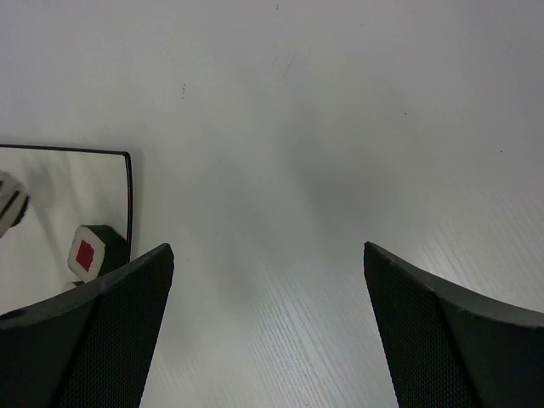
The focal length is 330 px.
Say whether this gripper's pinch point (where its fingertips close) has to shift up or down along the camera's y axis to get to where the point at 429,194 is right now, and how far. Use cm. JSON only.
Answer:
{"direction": "up", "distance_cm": 2.8}

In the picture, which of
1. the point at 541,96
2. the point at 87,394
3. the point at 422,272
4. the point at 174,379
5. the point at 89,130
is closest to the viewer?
the point at 87,394

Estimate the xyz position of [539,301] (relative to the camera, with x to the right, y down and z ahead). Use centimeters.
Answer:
(16.7, 6.0, 20.4)

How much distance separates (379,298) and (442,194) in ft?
0.430

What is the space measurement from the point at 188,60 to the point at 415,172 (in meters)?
0.216

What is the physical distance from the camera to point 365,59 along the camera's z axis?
24.8 centimetres

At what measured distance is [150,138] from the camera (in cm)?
30.5

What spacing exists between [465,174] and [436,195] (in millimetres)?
23

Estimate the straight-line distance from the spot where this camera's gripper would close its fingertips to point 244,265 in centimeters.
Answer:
12.4

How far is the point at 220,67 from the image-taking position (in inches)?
11.28

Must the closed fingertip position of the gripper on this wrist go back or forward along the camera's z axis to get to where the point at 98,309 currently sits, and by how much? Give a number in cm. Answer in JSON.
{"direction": "back", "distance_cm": 6.2}

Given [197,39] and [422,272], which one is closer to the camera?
[422,272]

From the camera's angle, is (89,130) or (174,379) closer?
(174,379)

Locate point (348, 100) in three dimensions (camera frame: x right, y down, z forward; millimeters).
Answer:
(58, -79, 250)

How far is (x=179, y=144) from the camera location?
295mm

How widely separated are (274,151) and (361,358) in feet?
0.547

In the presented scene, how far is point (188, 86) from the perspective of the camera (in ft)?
0.971

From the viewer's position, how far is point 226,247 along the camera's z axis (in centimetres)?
27.4

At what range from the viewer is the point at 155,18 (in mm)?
313

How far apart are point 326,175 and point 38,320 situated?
20.9 centimetres

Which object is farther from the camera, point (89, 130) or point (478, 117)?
point (89, 130)

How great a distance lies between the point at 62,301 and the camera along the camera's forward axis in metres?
0.087

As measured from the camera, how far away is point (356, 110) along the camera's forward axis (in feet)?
0.812

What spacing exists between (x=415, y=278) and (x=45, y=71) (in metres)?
0.419

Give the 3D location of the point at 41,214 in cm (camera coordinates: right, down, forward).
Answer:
(-23.2, 1.0, 33.3)

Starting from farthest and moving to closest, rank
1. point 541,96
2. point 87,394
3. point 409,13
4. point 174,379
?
point 174,379, point 409,13, point 541,96, point 87,394

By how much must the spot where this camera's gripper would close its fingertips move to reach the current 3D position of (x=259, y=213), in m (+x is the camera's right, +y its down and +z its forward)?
(-0.007, -0.014, 0.118)
